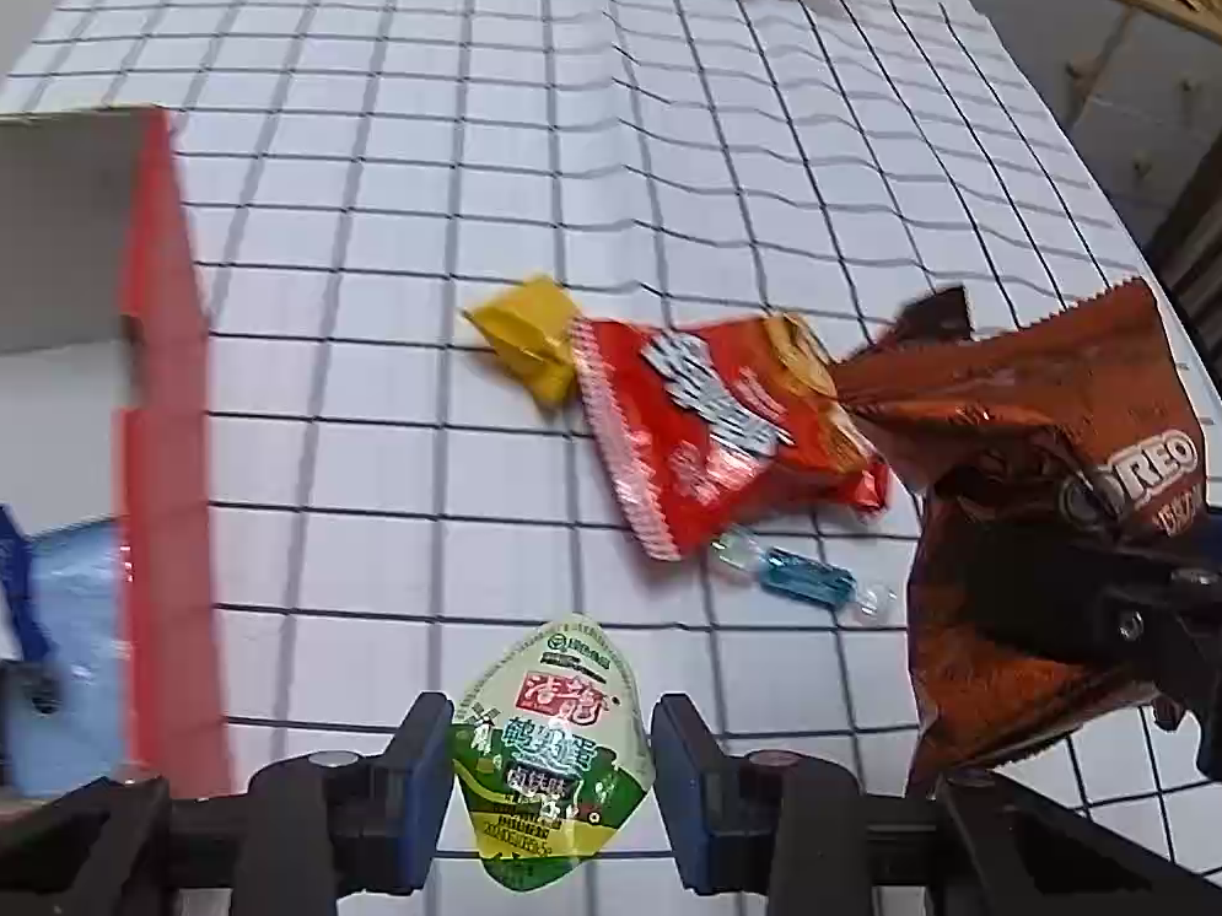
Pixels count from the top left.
Ignore everything else; how wide is the yellow candy at (x=525, y=323)?
[A] 78 millimeters [B] 36 millimeters
B

need distance the yellow candy at (x=525, y=323) to the red chip bag at (x=722, y=424)
[A] 171 millimeters [B] 84 millimeters
B

Give me the range from the camera to the yellow candy at (x=525, y=323).
[A] 1245 millimeters [B] 650 millimeters [C] 339 millimeters [D] 177 millimeters
C

